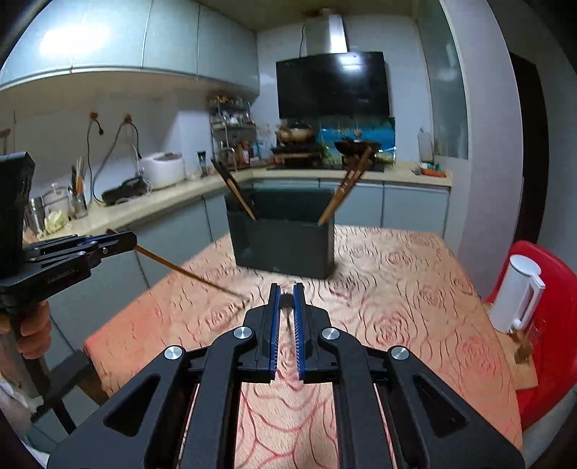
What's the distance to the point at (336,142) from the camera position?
approx. 132 centimeters
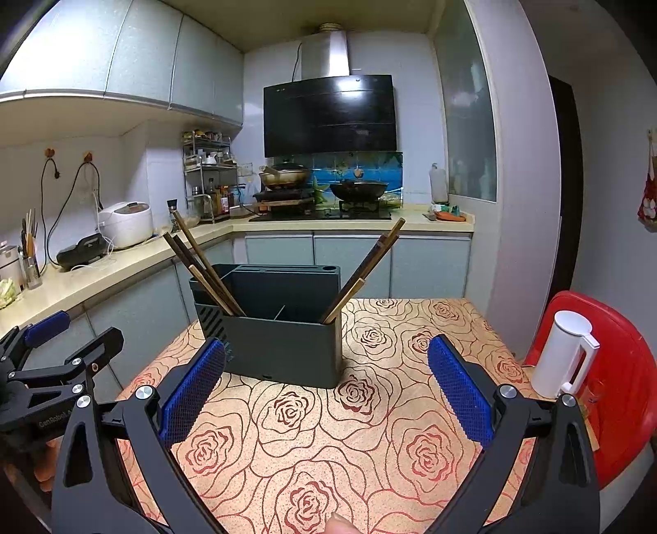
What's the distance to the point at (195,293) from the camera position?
approx. 34 centimeters
